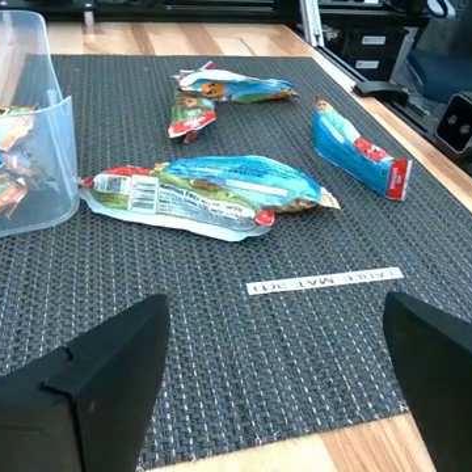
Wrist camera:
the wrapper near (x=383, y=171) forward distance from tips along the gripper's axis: 23.4 cm.
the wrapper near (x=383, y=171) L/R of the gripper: Right.
